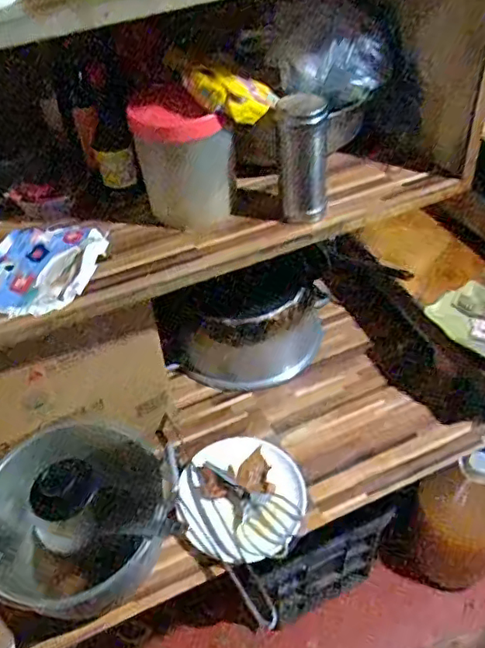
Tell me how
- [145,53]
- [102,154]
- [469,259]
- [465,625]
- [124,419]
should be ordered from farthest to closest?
[465,625], [469,259], [124,419], [102,154], [145,53]

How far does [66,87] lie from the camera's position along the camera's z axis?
0.750m

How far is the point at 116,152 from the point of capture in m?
0.790

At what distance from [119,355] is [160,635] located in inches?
29.08

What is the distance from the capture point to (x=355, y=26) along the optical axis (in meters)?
0.691

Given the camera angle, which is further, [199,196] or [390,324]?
[390,324]

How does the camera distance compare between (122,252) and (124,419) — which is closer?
(122,252)

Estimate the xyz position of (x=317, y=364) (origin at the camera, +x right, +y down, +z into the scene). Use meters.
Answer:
(0.147, 0.078, 1.116)

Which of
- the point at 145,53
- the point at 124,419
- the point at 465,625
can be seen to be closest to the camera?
the point at 145,53

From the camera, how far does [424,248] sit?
1084 mm

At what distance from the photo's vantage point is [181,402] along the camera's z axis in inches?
40.71

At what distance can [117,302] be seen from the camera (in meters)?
0.668

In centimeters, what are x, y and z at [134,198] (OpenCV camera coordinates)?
(-15.9, -18.5, 81.5)

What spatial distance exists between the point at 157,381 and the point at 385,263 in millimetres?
481

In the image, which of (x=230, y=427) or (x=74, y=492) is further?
(x=230, y=427)

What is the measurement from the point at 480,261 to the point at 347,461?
1.420 ft

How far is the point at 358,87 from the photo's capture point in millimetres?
758

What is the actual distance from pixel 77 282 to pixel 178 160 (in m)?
0.198

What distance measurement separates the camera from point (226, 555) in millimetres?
837

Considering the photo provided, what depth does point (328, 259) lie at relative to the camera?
1.081m

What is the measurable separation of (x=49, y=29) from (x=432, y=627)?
140.7 cm

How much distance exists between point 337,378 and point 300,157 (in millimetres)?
505

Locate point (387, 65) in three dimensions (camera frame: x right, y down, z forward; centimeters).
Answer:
(19.9, -35.4, 76.3)
